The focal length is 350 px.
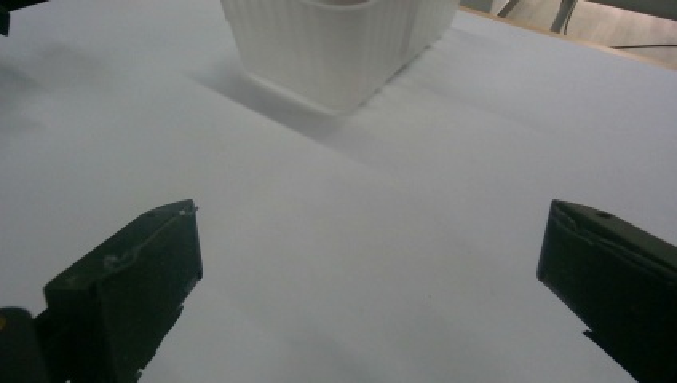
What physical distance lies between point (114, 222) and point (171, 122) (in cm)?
10.2

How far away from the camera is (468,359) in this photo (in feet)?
0.56

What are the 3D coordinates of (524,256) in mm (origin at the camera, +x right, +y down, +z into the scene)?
(113, 39, 208)

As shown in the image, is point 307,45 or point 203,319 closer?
point 203,319

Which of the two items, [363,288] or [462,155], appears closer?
[363,288]

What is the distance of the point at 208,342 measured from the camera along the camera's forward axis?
17.6cm

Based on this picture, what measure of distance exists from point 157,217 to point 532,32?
445 millimetres

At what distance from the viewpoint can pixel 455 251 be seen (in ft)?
0.69

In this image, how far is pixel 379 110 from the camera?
29.5cm

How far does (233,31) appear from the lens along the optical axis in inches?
11.38

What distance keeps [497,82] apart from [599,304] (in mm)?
300

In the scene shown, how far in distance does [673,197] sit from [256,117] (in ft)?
1.02

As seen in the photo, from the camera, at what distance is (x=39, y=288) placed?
195 millimetres

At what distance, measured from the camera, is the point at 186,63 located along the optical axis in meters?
0.35

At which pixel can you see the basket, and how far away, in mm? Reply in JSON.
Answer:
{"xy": [336, 48], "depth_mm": 237}

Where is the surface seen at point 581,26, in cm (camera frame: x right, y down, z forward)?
(122.5, -82.8, 172.9)

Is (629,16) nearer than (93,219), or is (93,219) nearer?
(93,219)

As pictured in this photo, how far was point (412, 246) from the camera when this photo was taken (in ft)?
0.70
